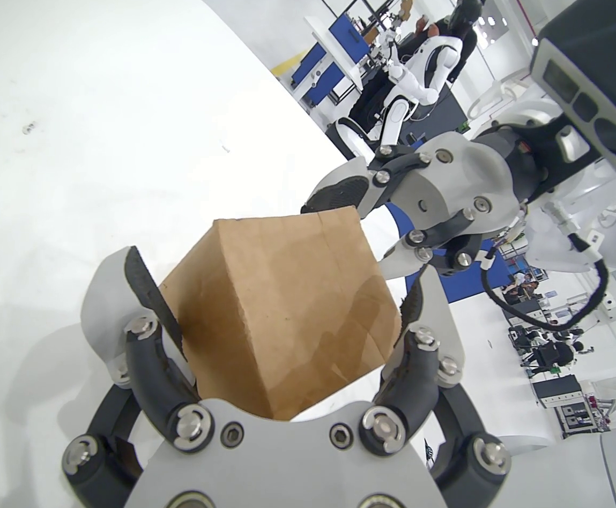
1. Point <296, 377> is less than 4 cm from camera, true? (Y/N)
N
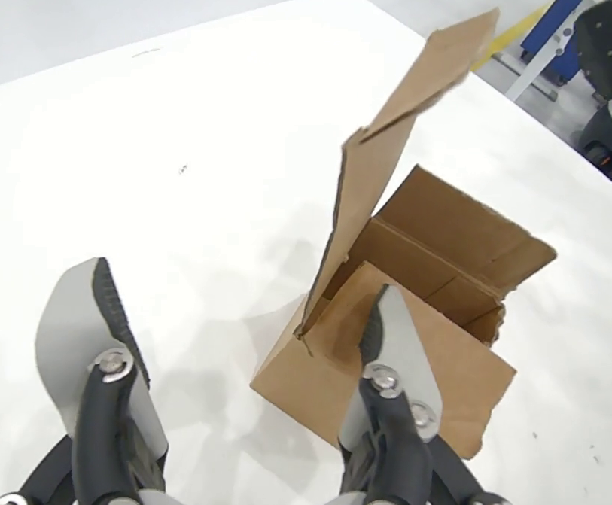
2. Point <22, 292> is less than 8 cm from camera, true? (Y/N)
N
